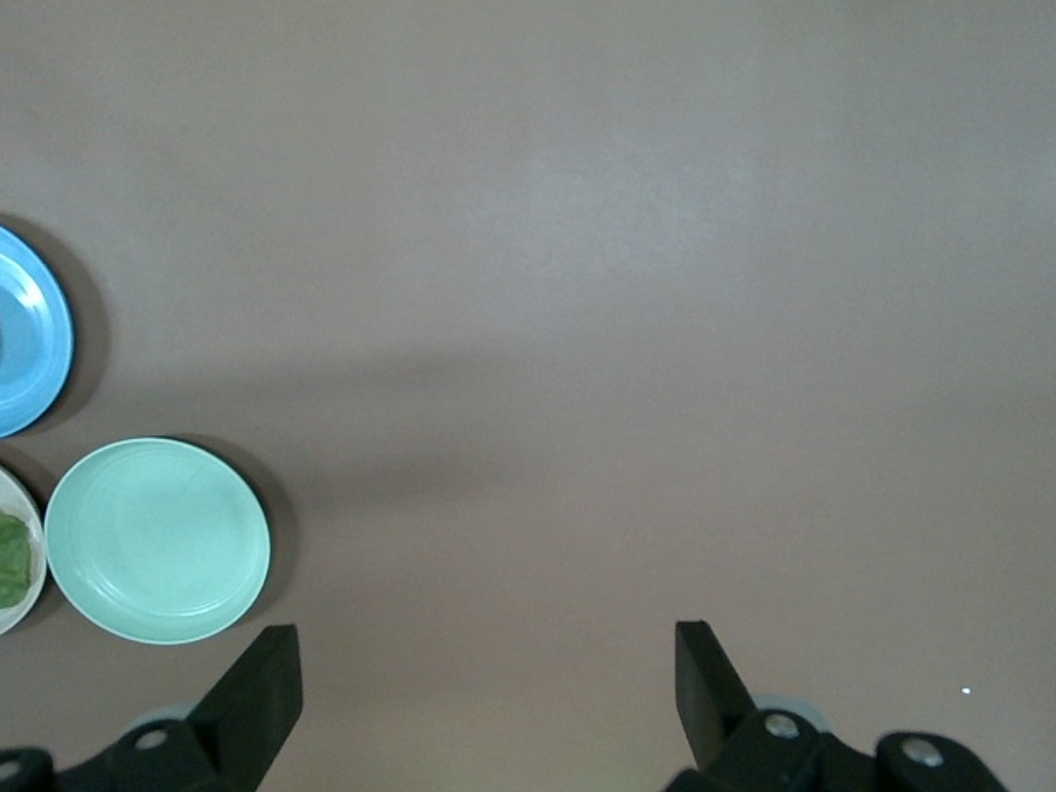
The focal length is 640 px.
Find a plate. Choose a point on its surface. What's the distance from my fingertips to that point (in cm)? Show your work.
Where the fingertips would meet: pixel (490, 631), depth ≈ 16.4 cm
Plate: pixel (155, 528), depth ≈ 58.5 cm
Forward = object depth − fingertip depth = 58.5 − 16.4 = 42.1 cm
Right of the fingertips ≈ -33.7 cm
Down from the fingertips ≈ 6.1 cm
Straight-line distance = √(forward² + right² + down²) = √(42.1² + (-33.7)² + 6.1²) = 54.3 cm
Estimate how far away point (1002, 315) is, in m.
0.588
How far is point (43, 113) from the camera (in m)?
0.522
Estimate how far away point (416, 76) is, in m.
0.528
